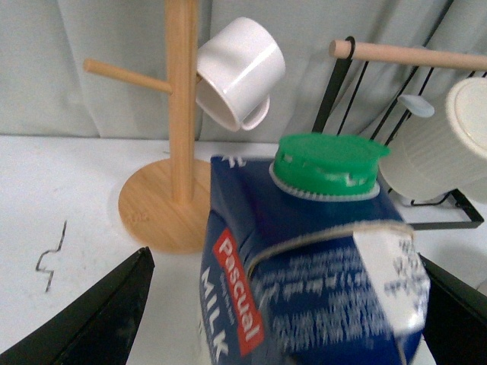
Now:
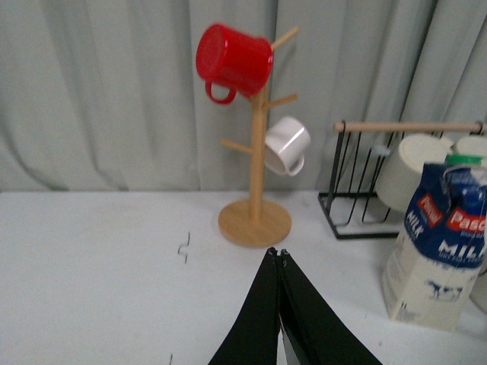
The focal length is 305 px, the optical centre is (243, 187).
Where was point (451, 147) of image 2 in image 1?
out of view
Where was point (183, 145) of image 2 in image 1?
[47, 59]
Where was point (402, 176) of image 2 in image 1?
[440, 155]
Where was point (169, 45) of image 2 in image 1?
out of view
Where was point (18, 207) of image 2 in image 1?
out of view
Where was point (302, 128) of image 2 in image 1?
[272, 45]
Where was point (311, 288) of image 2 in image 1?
on the gripper
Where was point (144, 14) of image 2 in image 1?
out of view
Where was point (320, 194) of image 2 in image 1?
hidden
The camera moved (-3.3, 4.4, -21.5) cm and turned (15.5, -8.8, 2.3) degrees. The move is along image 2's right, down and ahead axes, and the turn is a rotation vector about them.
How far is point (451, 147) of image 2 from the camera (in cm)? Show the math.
Same point in image 1: out of view, so can't triangulate
Depth by eye ≈ 43.6 cm
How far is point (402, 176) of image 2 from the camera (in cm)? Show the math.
Same point in image 1: (440, 155)
Lens distortion: small
With the camera's turn undone = (440, 155) rotated by (-15.5, 8.8, -2.3) degrees = (516, 229)
Shift in x = 516 − 402 = 114 px
Pixels from centre = 516 − 243 = 273 px
Depth = (focal length × move right − pixels from centre × move ahead) / shift = (305 × (-3.3) − 273 × (-21.5)) / 114 = (-1006.5 − (-5869.5)) / 114 = 4863 / 114 = 42.7 cm
